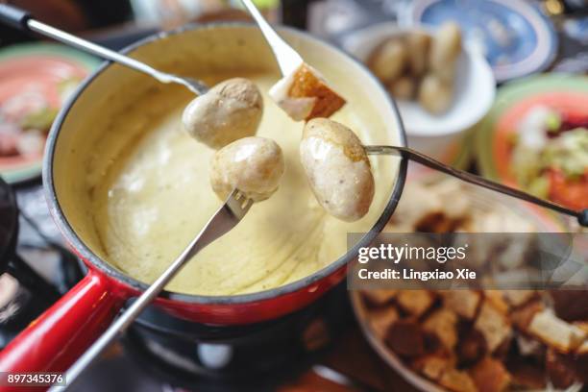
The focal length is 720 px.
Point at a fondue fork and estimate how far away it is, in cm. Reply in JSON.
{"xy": [153, 291], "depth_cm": 35.5}
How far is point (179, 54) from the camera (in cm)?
52.7
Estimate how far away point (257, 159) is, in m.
0.39
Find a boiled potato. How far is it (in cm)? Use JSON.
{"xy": [337, 169], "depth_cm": 38.1}
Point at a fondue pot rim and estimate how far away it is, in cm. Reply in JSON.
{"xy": [183, 296], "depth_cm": 38.0}
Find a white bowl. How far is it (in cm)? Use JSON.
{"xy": [464, 89], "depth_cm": 70.2}
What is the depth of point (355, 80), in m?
0.49
